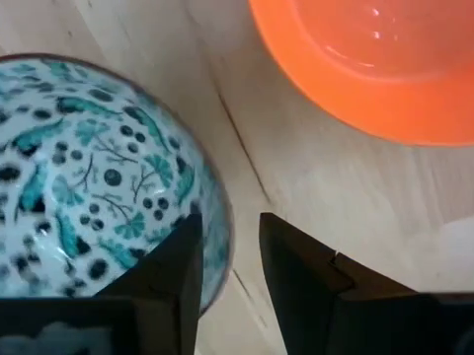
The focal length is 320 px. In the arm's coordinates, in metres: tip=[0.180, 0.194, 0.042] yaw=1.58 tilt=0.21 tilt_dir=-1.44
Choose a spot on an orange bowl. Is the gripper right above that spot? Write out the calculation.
Orange bowl: pixel (397, 59)
Spot straight below the gripper: (249, 182)
Error right in the picture ≈ 0.052 m
Error up in the picture ≈ 0.054 m
Picture right, in the arm's axes = (cos(yaw), sin(yaw)) = (cos(1.58), sin(1.58)) = (-0.009, 1.000)
Picture up, in the arm's axes = (-sin(yaw), cos(yaw)) = (-1.000, -0.009)
Move = error right × picture right + error up × picture up = 0.052 × (-0.009, 1.000) + 0.054 × (-1.000, -0.009) = (-0.054, 0.052) m
Target = tip + move = (0.180, 0.194) + (-0.054, 0.052) = (0.126, 0.246) m
Distance to move = √((-0.054)² + 0.052²) = 0.075 m
Lined up (within 0.02 m)? 0.075 ≥ 0.02, so no
